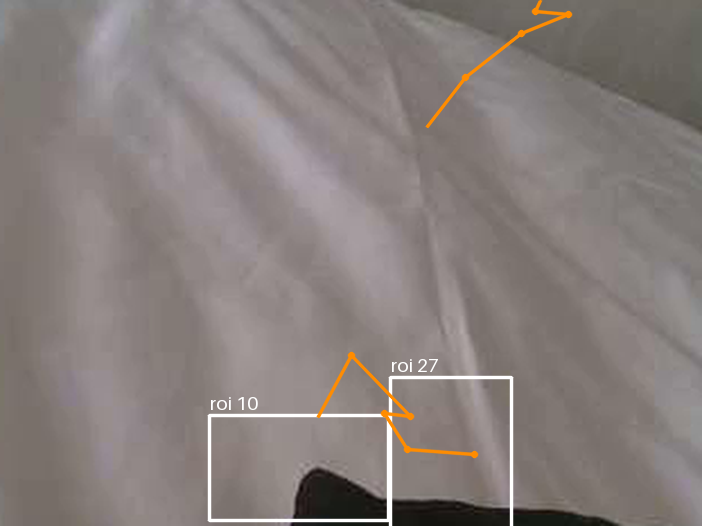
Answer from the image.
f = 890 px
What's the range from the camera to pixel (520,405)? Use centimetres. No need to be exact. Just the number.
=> 34
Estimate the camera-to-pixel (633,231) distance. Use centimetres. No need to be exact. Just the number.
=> 63
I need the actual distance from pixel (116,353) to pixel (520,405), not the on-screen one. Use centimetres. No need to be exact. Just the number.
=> 16
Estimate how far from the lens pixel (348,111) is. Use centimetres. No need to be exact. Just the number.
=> 59
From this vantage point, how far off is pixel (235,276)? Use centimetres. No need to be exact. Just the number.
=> 36
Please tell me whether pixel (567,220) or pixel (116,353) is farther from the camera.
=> pixel (567,220)
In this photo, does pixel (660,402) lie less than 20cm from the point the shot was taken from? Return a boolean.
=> false
